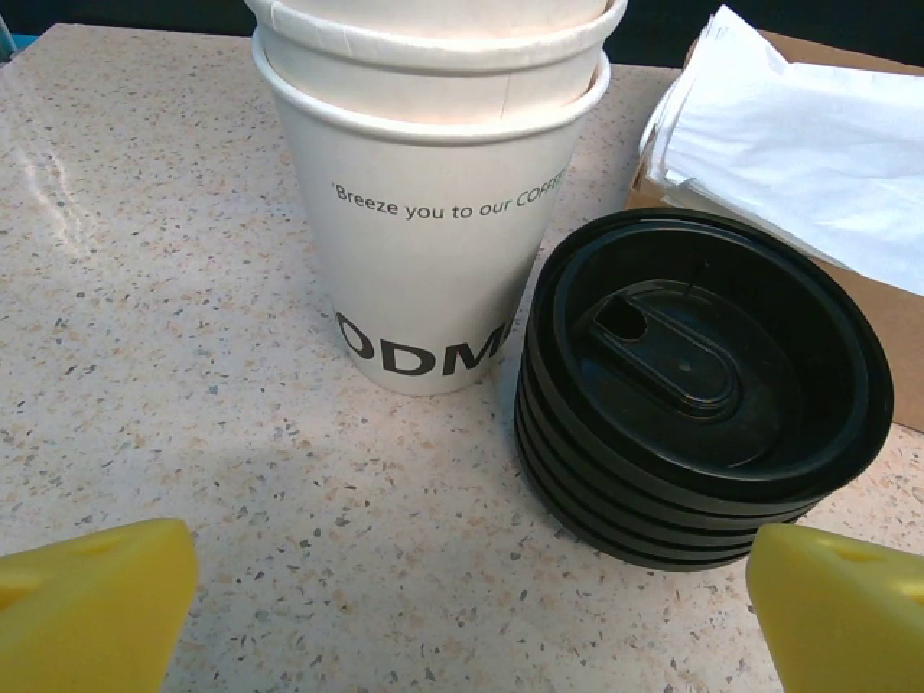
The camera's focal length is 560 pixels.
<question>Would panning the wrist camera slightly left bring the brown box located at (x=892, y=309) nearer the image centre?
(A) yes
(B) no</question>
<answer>B</answer>
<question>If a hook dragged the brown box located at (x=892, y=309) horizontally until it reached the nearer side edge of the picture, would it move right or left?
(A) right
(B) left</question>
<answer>A</answer>
